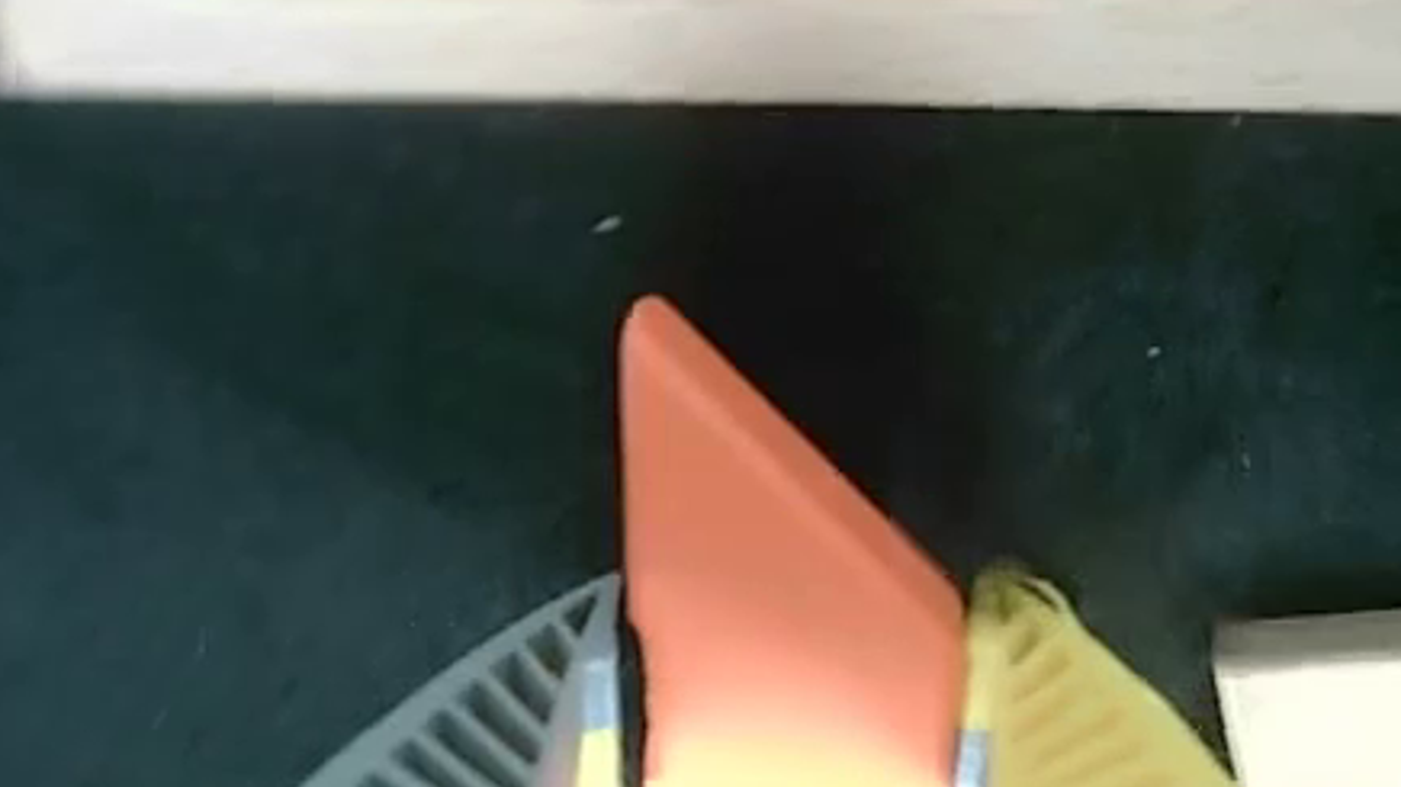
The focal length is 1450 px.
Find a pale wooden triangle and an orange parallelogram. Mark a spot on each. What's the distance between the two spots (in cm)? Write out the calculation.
Pale wooden triangle: at (1360, 717), depth ≈ 15.7 cm
Orange parallelogram: at (804, 637), depth ≈ 12.8 cm
Offset across the image ≈ 6.2 cm
Depth offset = 15.7 - 12.8 = 2.9 cm
Total distance = √(offset across the image² + depth offset²) = √(6.2² + 2.9²) = 6.8 cm
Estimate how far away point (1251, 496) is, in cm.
14.9
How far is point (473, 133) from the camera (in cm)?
13.2
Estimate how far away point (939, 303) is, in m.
0.141
